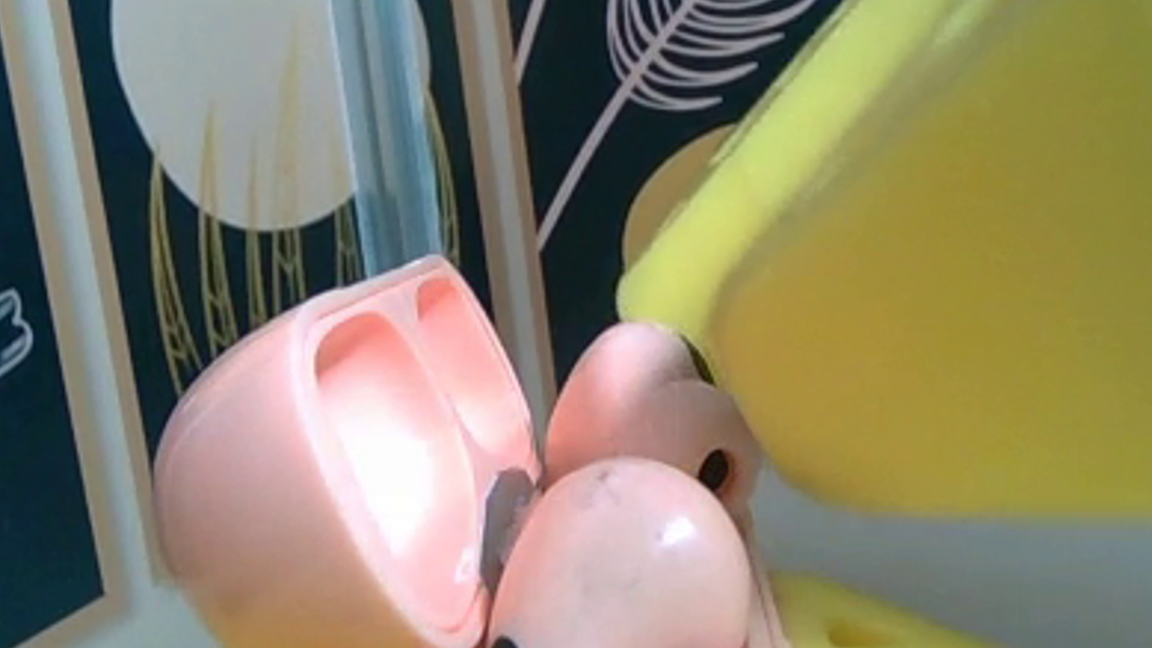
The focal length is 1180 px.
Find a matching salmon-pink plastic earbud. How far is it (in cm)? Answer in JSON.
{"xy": [620, 605], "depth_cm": 7.4}
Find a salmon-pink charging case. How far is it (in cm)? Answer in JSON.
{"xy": [303, 542], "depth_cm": 7.3}
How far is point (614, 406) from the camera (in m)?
0.098
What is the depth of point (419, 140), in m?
0.817
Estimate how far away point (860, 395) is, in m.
0.068
